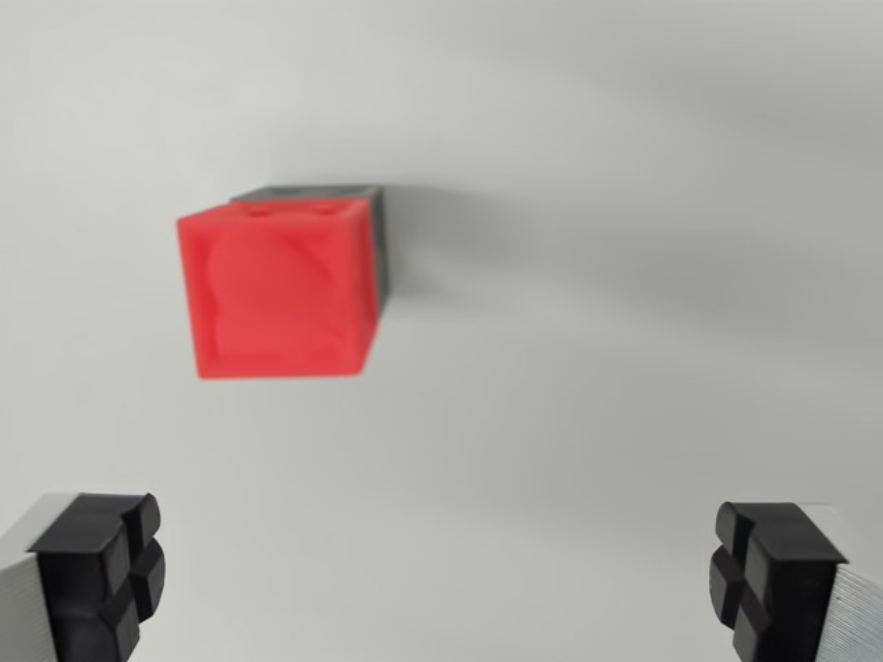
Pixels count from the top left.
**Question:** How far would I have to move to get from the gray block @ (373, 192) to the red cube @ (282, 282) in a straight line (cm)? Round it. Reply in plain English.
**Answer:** Measured point to point, the gray block @ (373, 192) and the red cube @ (282, 282) are 9 centimetres apart.

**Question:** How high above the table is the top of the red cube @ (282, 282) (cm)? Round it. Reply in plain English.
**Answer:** Measured up from the table, the highest point of the red cube @ (282, 282) is at 11 centimetres.

